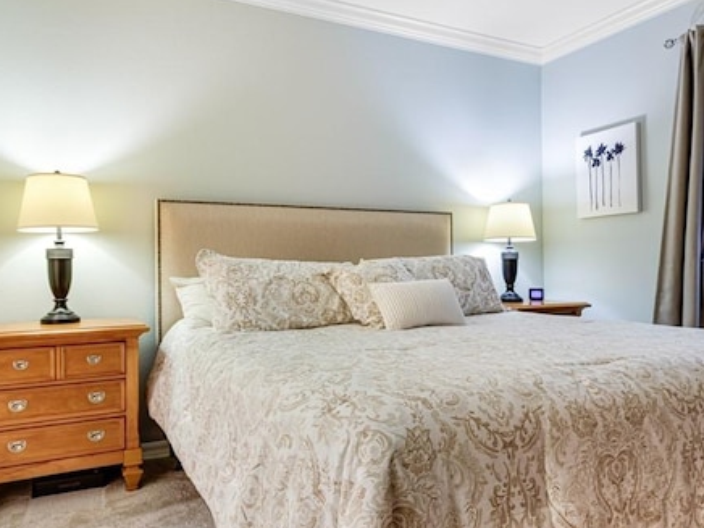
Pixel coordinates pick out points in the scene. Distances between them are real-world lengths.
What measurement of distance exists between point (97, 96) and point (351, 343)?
2.04 meters

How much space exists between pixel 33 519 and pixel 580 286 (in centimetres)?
380

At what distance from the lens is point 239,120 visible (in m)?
3.11

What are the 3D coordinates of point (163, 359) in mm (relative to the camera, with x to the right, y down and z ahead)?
(-958, 482, 2533)

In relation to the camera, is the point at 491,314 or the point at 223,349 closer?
the point at 223,349

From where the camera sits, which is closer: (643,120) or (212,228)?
(212,228)

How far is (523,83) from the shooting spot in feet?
14.0

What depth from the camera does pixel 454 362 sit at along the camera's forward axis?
154cm

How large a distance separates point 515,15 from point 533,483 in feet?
11.2

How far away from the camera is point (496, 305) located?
3.09 meters

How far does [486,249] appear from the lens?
161 inches

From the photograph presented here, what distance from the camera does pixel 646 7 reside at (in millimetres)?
3490

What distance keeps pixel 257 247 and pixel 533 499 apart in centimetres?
219

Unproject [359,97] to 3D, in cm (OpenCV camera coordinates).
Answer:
(5, -117, 354)

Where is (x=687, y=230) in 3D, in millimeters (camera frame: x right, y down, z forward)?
(1992, -206, 3122)

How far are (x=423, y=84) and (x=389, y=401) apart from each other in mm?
3154

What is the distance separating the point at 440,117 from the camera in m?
3.87

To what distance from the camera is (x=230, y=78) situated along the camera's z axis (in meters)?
3.08

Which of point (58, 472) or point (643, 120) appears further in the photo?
point (643, 120)

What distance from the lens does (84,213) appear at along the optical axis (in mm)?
2374

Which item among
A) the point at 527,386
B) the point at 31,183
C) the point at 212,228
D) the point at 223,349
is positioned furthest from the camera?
the point at 212,228

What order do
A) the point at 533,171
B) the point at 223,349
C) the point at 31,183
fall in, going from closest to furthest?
the point at 223,349 → the point at 31,183 → the point at 533,171

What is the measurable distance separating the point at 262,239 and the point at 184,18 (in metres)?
1.40
